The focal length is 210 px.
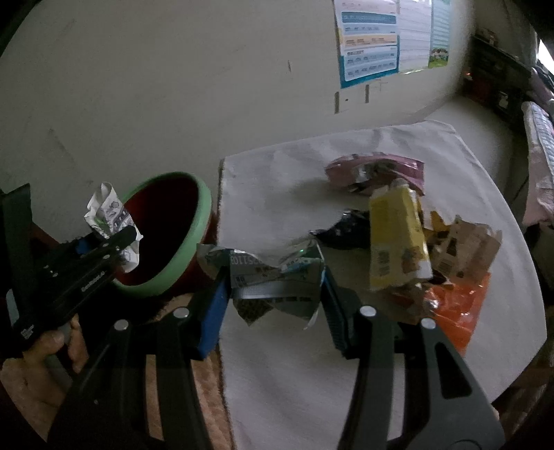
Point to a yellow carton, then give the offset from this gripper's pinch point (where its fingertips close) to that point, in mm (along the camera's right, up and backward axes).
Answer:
(395, 239), offset (120, 14, -60)

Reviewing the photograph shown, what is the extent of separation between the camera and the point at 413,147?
0.330 metres

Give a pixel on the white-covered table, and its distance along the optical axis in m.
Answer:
[277,363], 0.196 m

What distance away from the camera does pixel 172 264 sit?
250 millimetres

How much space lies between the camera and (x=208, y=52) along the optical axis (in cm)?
34.6

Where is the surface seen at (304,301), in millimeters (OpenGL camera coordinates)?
(16, -45, -106)

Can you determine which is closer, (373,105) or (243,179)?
(243,179)

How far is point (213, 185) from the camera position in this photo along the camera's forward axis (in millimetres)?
618

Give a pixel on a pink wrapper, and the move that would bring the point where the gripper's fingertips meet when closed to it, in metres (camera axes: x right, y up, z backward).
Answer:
(377, 170), offset (0.145, 0.104, -0.143)

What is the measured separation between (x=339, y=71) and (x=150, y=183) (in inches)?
25.30

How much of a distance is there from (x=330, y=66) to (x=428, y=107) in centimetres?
100.7

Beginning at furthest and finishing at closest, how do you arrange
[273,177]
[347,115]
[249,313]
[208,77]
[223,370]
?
[347,115]
[208,77]
[273,177]
[223,370]
[249,313]

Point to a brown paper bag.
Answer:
(464, 246)

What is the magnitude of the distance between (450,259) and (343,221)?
145 mm

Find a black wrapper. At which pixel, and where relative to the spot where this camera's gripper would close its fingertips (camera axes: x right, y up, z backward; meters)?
(346,232), offset (0.078, 0.020, -0.097)

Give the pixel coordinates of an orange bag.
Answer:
(457, 312)

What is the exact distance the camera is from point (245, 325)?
0.226 meters

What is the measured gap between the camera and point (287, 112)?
1.900ft

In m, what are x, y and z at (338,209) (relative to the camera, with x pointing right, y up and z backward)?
(0.090, 0.011, -0.290)

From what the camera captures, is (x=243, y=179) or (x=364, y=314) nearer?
(x=364, y=314)

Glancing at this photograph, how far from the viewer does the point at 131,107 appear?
33.7cm

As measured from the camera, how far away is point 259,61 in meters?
0.423

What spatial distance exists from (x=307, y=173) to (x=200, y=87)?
1.066 ft
